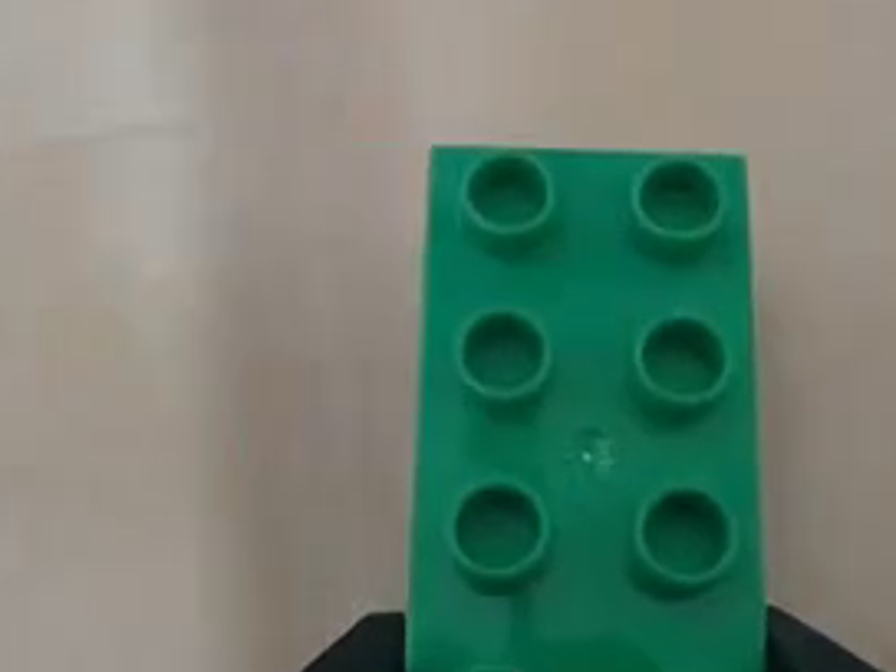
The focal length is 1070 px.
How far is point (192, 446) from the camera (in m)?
0.127
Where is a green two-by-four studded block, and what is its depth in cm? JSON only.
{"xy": [591, 479], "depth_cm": 9.2}
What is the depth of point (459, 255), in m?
0.098
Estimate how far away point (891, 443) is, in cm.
12.0
